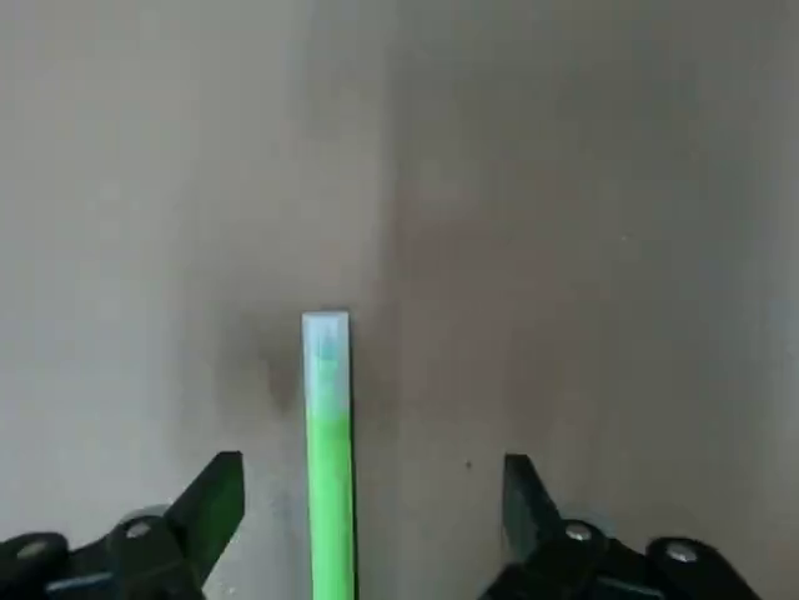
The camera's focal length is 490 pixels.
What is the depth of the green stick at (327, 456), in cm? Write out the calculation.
Actual span: about 1.5 cm
Opposite edges: (307, 457), (350, 455)
Span in the image = sqrt((350 - 307)^2 + (457 - 455)^2) = 43 px
Distance = focal length * actual span / span in the image = 490 * 1.5 / 43 = 17.1 cm
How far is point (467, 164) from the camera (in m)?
0.158
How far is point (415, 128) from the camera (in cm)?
15.6
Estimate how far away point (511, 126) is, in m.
0.156
